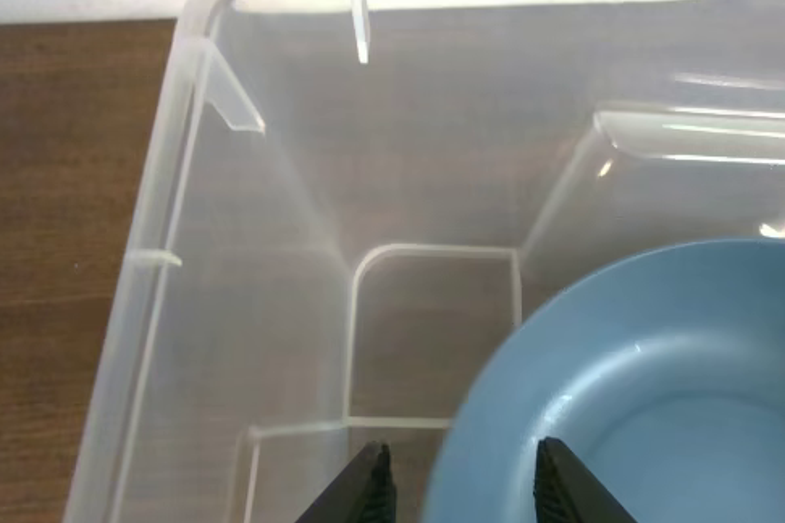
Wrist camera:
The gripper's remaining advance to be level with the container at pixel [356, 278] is 5.2 in.
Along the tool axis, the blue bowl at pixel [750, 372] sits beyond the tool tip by 1.1 in.
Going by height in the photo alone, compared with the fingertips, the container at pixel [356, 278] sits higher.
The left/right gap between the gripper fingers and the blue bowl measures 2.6 in to the right.
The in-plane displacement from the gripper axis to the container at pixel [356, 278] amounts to 1.9 in to the left and 1.0 in down.
